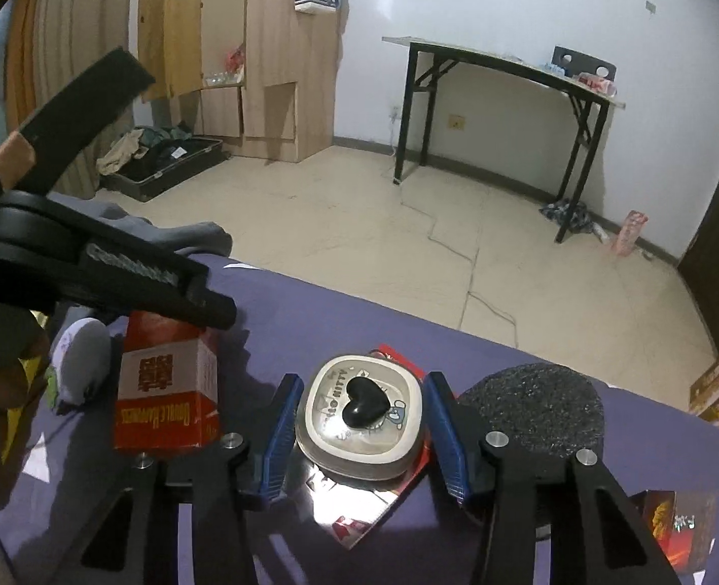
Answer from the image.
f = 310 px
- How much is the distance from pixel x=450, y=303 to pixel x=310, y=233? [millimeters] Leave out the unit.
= 544
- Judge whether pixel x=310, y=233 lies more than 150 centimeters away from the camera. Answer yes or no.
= no
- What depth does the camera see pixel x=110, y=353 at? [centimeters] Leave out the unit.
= 17.3
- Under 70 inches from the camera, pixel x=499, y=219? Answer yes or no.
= yes
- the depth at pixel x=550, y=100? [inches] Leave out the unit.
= 46.1
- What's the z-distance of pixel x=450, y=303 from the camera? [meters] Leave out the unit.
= 0.892
